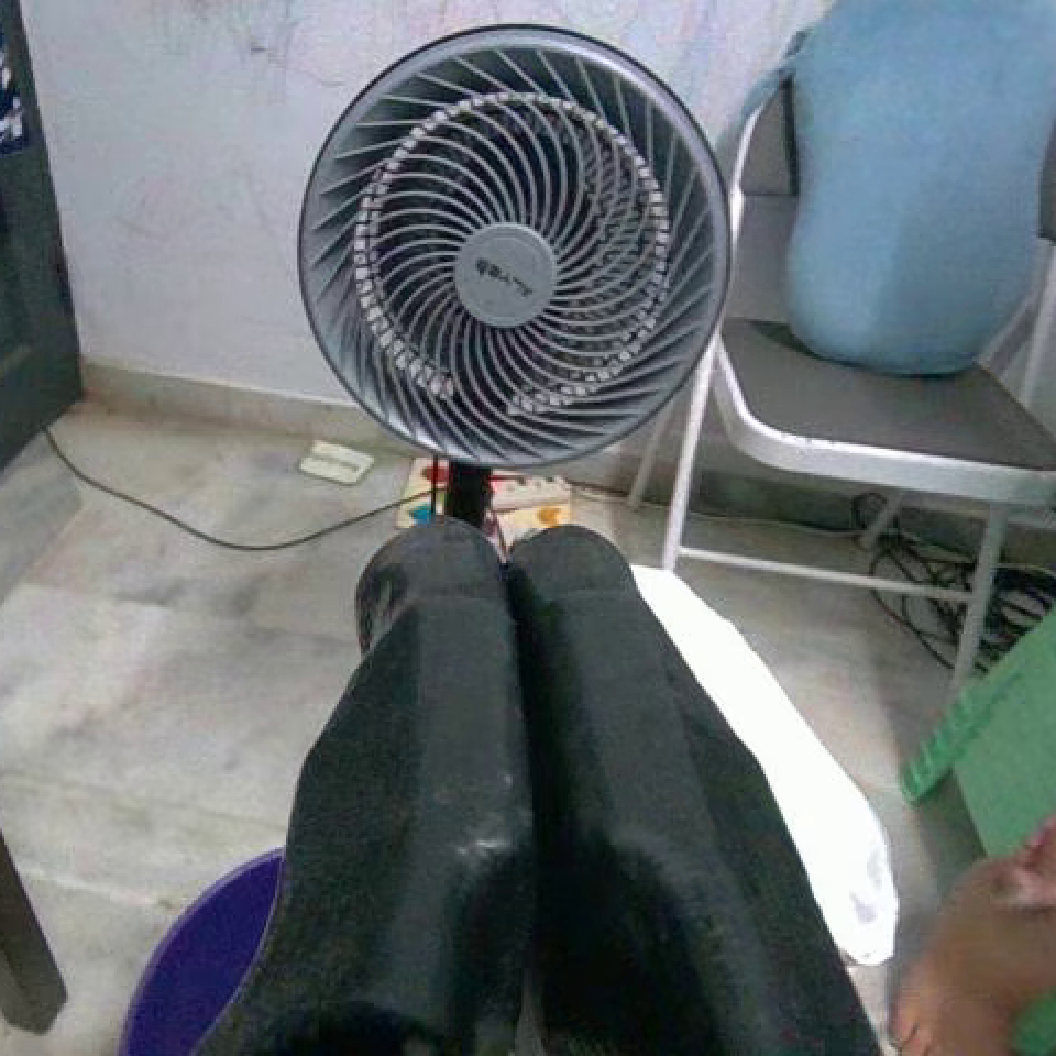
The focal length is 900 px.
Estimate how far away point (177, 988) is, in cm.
58.9
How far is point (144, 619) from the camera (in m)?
1.167
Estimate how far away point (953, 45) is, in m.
0.954
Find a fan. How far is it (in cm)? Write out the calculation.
Pixel: (515, 251)
Opposite edges: (400, 59), (626, 432)
Apparent size = sqrt((626 - 400)^2 + (432 - 59)^2) = 436 px
Real size: about 25.2 cm
Distance from the camera = focal length * real size / apparent size = 900 * 25.2 / 436 = 52.0 cm
